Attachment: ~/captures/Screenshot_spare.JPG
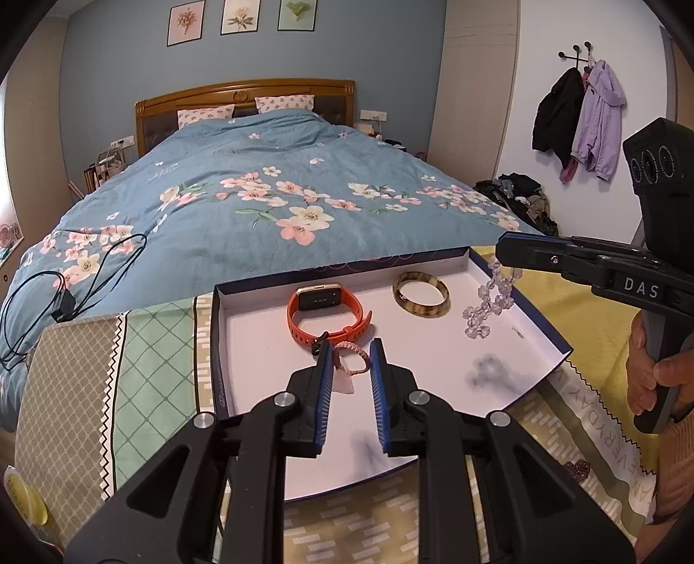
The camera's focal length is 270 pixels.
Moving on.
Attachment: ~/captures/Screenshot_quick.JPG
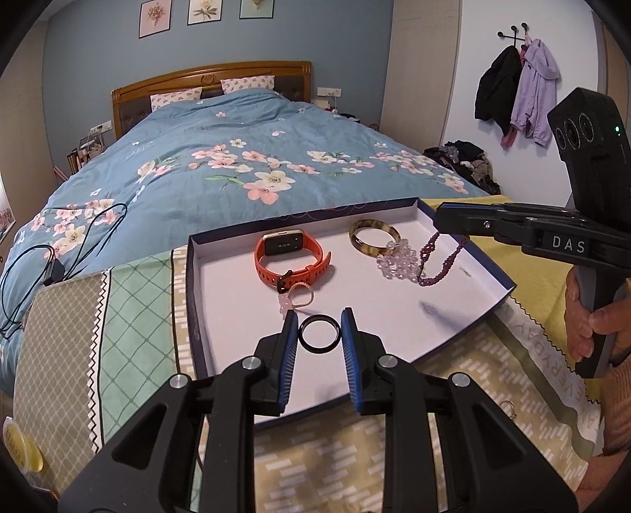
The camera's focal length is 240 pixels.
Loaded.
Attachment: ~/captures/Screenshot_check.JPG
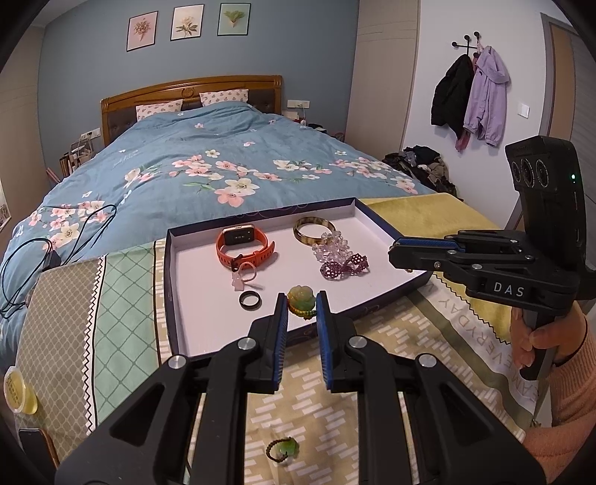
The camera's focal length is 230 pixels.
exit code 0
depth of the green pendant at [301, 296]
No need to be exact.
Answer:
5 inches
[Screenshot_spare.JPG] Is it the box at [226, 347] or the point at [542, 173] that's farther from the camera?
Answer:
The point at [542, 173]
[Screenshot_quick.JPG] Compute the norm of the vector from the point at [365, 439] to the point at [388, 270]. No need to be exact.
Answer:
6 inches
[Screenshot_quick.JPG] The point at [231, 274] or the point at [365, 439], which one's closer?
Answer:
The point at [365, 439]
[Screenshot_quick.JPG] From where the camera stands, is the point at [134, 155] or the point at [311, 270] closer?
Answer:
The point at [311, 270]
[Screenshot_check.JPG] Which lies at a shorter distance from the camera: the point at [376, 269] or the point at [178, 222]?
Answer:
The point at [376, 269]
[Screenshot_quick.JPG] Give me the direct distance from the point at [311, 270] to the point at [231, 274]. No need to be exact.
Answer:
3 inches
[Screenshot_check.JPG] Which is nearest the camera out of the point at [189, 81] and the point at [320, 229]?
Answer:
The point at [320, 229]
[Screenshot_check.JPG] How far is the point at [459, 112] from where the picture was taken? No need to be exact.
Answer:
43 inches
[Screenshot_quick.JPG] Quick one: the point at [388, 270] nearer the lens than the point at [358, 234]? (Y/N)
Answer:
Y
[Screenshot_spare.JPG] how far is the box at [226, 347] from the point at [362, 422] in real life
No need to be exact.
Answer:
5 inches
